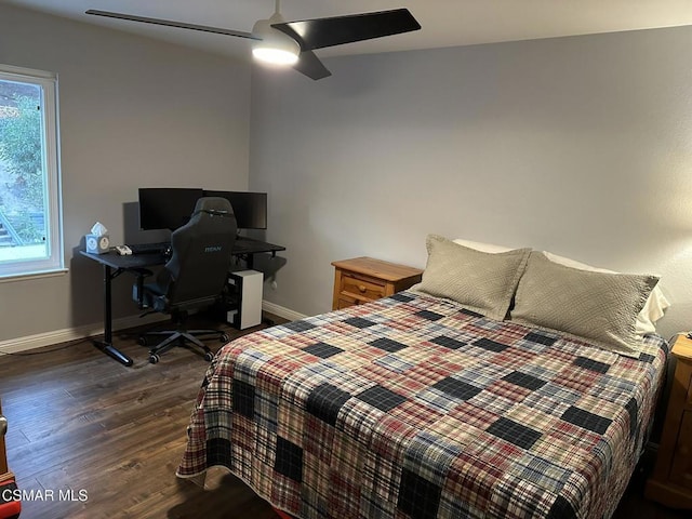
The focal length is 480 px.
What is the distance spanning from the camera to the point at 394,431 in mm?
1504

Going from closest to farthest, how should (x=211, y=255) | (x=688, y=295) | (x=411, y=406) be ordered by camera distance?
(x=411, y=406) < (x=688, y=295) < (x=211, y=255)

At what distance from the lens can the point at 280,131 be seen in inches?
173

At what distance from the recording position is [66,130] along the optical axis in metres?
3.41

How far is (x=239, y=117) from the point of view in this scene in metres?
4.52

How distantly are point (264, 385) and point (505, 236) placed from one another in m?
2.01

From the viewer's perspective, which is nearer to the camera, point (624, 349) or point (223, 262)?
point (624, 349)

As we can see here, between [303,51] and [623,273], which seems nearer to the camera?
[303,51]

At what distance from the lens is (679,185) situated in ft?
8.37

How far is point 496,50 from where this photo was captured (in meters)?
3.09

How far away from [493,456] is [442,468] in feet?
0.50

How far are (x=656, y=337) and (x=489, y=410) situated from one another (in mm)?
1428

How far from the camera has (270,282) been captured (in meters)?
4.68

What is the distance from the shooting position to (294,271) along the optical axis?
4.47m

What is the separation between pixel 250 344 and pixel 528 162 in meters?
2.09

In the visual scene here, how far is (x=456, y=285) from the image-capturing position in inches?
113

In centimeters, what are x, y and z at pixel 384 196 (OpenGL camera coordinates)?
(30, 49, -379)

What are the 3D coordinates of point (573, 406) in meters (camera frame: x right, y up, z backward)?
(0.82, -0.53, -1.74)

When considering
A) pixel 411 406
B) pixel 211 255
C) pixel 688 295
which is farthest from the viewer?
pixel 211 255

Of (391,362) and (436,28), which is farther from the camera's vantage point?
(436,28)

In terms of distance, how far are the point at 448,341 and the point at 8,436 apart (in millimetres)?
2276

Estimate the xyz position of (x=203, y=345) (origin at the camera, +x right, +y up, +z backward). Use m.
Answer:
(-1.06, -0.64, -3.59)

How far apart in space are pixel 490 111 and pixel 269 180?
2.17m
